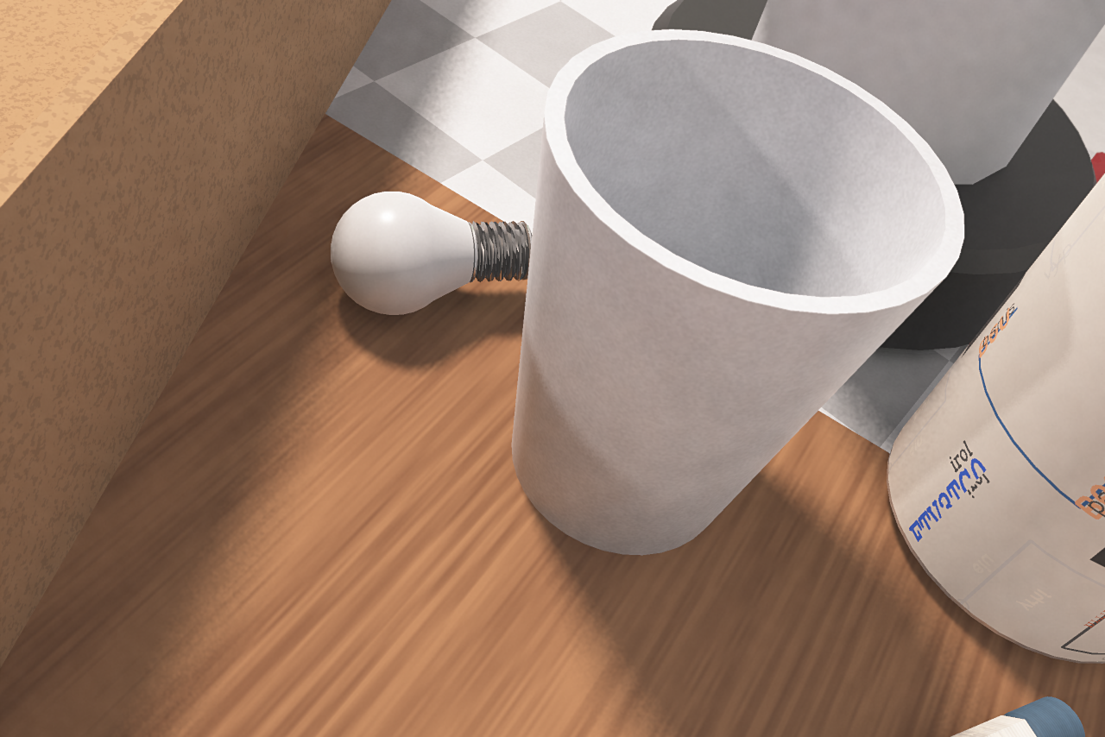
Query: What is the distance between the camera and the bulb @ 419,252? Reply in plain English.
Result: From the lens, the bulb @ 419,252 is about 8.2 in away.
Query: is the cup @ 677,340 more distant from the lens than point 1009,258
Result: no
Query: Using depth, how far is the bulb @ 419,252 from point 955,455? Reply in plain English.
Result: distance from the bulb @ 419,252 to point 955,455 is roughly 4.5 in
